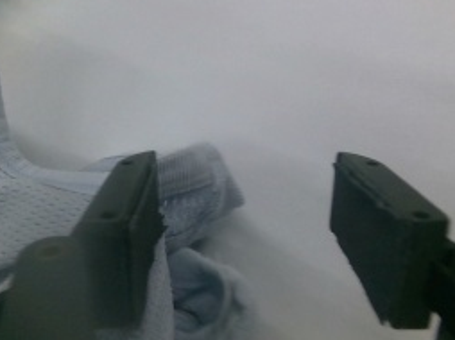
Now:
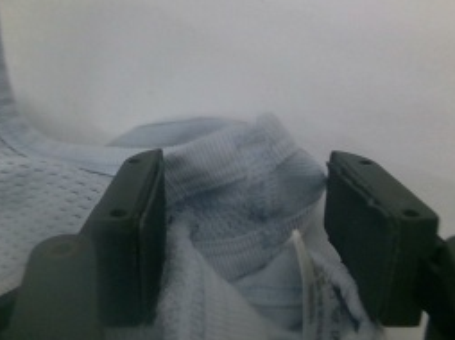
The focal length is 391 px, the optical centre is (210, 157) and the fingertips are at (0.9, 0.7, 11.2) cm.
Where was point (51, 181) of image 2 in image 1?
[33, 196]
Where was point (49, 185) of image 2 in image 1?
[32, 199]
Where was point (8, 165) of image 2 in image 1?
[0, 185]
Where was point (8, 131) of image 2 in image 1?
[3, 160]
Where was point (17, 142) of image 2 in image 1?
[10, 168]
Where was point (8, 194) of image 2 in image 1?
out of view
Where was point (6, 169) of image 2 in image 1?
out of view
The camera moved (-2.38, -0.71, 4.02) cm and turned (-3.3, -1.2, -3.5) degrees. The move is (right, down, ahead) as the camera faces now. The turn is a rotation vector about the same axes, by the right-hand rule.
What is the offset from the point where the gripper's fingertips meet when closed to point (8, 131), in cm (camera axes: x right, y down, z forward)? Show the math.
In image 1: (3, 160)
Lens distortion: small
Corrected for the turn = (3, 160) rotated by (3.3, 1.2, 3.5) degrees = (14, 125)
Parallax in x = 14 − 8 = 6 px, too small to triangulate
Depth ≈ 13.1 cm
Right of the camera = (x − centre x) × depth ÷ focal length = (8 − 210) × 13.1 ÷ 391 = -6.8 cm
Down from the camera = (y − centre y) × depth ÷ focal length = (131 − 157) × 13.1 ÷ 391 = -0.9 cm
From the fingertips = (right, down, depth) − fingertips = (-6.8, -0.9, 13.1) − (0.9, 0.7, 11.2) = (-7.7, -1.6, 1.9) cm
Would closing now pinch that exact spot? no
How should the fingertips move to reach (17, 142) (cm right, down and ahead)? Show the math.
In image 1: (10, 168)
Lens distortion: small
Corrected for the turn = (10, 168) rotated by (3.3, 1.2, 3.5) degrees = (20, 134)
Parallax in y = 134 − 142 = -8 px, too small to triangulate
Depth ≈ 13.1 cm
Right of the camera = (x − centre x) × depth ÷ focal length = (17 − 210) × 13.1 ÷ 391 = -6.5 cm
Down from the camera = (y − centre y) × depth ÷ focal length = (142 − 157) × 13.1 ÷ 391 = -0.5 cm
From the fingertips = (right, down, depth) − fingertips = (-6.5, -0.5, 13.1) − (0.9, 0.7, 11.2) = (-7.4, -1.2, 1.9) cm
Would closing now pinch that exact spot? no
